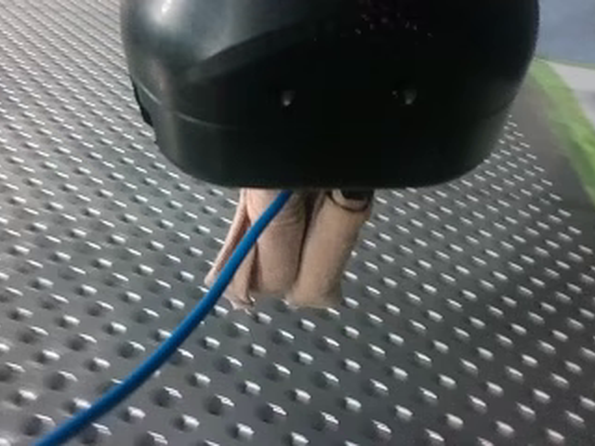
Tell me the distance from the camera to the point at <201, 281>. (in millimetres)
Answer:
About 264 mm
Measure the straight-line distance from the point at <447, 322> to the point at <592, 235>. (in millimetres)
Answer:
About 145 mm
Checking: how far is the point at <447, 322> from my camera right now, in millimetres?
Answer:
About 268 mm
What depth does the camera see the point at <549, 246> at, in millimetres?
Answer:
About 341 mm
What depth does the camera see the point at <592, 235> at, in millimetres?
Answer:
About 356 mm
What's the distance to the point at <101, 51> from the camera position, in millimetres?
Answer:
About 498 mm
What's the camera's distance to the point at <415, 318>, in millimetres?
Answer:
About 266 mm
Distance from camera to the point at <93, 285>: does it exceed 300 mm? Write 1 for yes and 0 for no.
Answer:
0
